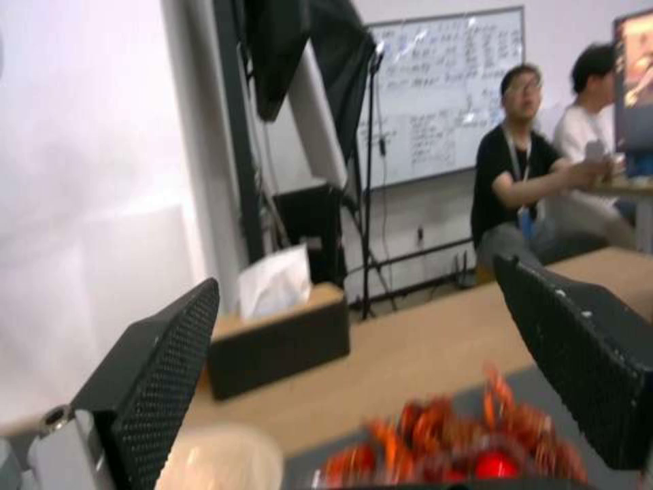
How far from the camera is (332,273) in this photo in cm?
231.3

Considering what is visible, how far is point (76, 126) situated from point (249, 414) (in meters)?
0.42

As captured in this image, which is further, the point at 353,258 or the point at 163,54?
the point at 353,258

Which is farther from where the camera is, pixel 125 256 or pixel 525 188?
pixel 525 188

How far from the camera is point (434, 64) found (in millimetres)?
2534

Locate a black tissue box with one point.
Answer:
(279, 341)

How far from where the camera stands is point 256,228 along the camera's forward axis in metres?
0.73

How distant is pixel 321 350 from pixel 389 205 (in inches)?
91.51

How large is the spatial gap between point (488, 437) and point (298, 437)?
21.2cm

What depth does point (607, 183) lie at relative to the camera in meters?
1.34

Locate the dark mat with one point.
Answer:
(544, 388)

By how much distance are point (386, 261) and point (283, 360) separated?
237.5cm

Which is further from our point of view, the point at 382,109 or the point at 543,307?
the point at 382,109

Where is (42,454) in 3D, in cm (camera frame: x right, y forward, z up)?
(-5.4, 6.2, -3.0)

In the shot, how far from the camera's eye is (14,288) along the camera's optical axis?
511 millimetres

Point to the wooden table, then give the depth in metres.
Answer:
(408,346), 0.534 metres

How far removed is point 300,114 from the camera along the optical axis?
1.30 m

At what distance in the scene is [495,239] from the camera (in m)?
1.73

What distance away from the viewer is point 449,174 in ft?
8.78

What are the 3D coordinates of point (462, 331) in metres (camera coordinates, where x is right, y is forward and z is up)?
(0.227, 0.543, -0.103)
